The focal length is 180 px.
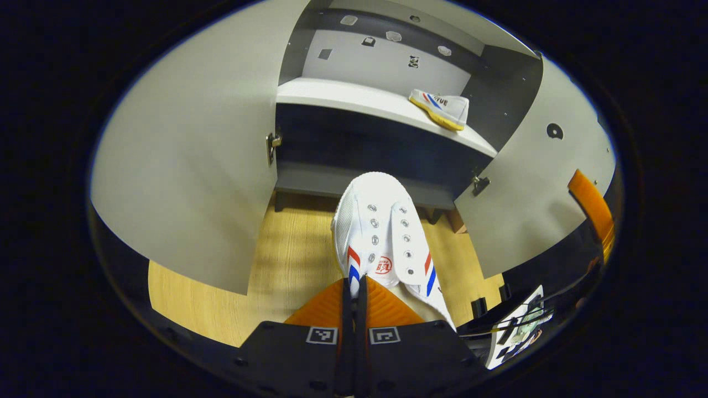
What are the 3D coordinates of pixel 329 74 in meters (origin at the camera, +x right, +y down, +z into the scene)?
(-0.066, -0.398, 0.374)

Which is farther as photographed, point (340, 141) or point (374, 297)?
point (340, 141)

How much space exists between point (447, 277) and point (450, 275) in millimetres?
18

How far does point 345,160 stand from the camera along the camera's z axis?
1.439ft

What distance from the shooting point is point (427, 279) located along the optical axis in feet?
0.381

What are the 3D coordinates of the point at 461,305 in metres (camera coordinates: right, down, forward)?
(0.306, 0.343, 0.347)

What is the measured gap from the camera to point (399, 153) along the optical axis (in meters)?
0.519

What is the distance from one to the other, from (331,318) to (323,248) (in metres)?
0.349

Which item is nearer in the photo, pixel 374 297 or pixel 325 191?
pixel 374 297

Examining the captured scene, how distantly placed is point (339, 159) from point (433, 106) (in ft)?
0.869

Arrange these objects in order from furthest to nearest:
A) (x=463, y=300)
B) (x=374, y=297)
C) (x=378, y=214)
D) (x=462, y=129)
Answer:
1. (x=463, y=300)
2. (x=462, y=129)
3. (x=378, y=214)
4. (x=374, y=297)

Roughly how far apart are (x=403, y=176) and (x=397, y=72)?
0.353 metres

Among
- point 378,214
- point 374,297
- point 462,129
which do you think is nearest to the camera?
point 374,297

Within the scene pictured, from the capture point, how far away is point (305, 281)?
0.343 m

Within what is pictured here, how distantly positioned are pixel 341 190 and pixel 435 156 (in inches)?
15.56

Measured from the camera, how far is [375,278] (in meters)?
0.125

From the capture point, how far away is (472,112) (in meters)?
0.376

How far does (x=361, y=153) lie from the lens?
47.1 cm

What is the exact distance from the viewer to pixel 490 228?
11.80 inches

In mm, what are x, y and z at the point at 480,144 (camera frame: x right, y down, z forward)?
(268, -132, 286)

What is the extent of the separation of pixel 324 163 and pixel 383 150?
19.8 centimetres

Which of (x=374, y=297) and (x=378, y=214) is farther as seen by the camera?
(x=378, y=214)

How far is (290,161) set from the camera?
392mm
